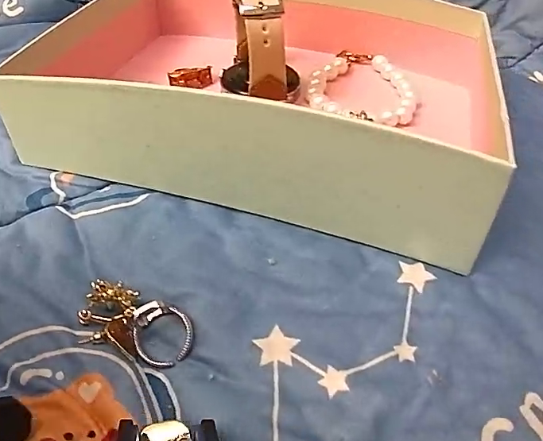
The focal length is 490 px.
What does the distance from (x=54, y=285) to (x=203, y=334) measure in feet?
0.185

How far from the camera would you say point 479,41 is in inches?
9.39

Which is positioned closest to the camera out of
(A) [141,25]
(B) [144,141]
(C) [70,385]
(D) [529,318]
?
(C) [70,385]

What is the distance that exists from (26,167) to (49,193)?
26mm

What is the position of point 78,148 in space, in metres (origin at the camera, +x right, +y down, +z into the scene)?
(-0.077, -0.031, 0.189)

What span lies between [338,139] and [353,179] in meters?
0.015

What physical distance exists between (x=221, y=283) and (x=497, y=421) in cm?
9.9

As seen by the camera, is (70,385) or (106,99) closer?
(70,385)

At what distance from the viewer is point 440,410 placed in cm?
12.9

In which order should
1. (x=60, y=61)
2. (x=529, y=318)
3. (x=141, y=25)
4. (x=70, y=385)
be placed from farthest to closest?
(x=141, y=25) → (x=60, y=61) → (x=529, y=318) → (x=70, y=385)

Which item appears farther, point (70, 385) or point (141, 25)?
point (141, 25)

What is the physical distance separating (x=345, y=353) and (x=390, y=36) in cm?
19.6

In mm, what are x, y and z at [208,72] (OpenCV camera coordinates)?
(-31, -80, 255)

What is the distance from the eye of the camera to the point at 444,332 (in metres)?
0.147

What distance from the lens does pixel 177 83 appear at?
25.0 cm

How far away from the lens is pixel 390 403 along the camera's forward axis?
5.13 inches

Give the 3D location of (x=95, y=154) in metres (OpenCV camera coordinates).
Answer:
(-0.070, -0.028, 0.189)

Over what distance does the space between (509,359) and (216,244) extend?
0.353 feet

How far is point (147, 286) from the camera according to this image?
0.157 metres

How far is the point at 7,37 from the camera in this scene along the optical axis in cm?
28.0

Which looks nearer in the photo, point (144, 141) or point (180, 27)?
point (144, 141)

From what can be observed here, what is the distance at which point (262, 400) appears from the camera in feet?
0.426

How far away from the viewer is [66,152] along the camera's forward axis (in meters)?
0.193
